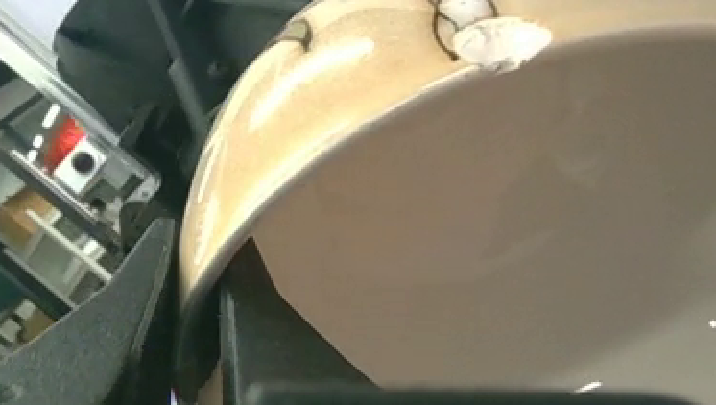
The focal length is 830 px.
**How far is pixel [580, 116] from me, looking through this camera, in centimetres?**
17.6

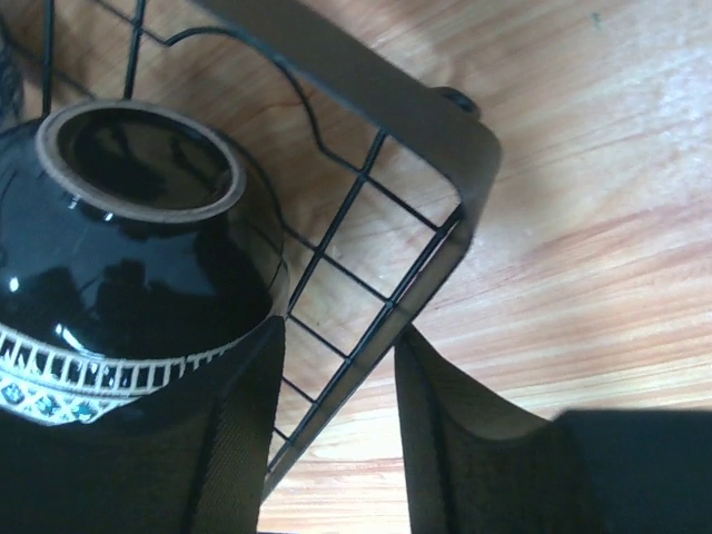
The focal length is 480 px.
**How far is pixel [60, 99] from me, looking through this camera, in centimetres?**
21.9

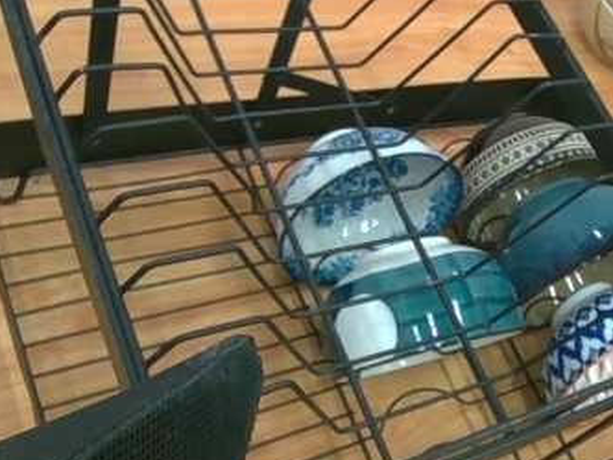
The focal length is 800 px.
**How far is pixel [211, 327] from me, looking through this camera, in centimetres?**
48.9

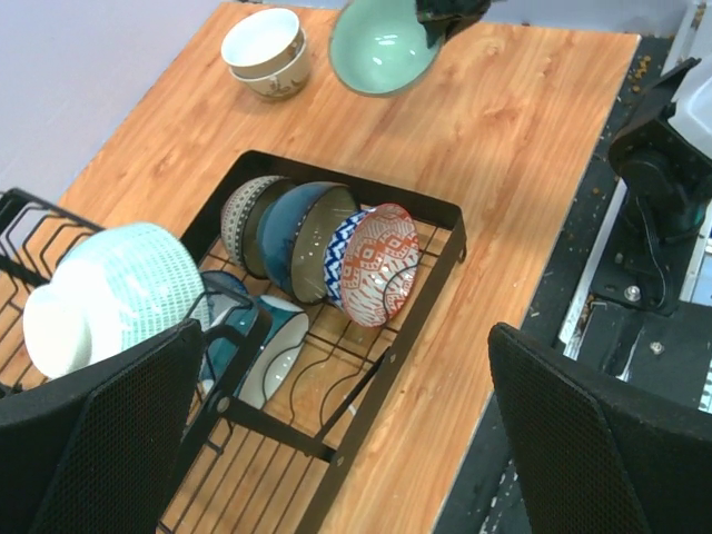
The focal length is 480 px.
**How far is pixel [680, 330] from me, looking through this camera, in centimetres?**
41.4

